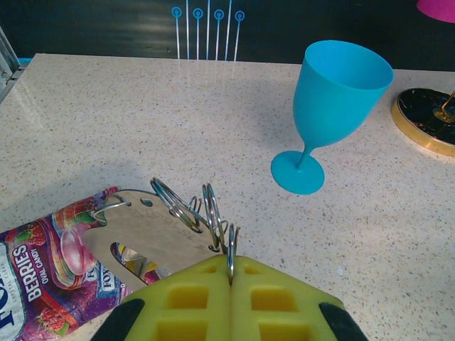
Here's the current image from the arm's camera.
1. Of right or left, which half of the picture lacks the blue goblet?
left
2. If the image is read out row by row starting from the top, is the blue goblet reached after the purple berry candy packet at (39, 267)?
no
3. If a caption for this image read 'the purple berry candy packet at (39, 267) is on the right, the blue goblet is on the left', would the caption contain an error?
yes
